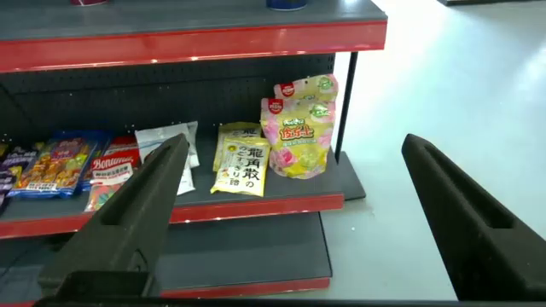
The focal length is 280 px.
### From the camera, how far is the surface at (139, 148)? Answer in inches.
Roughly 29.6 inches.

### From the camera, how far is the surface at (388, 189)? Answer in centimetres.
Roughly 130.6 centimetres.

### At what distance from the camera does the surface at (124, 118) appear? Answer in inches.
Roughly 32.7 inches.

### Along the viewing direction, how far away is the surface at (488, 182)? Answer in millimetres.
Roughly 1357 millimetres.

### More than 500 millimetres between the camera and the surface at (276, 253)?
Yes.

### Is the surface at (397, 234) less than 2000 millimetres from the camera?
Yes.

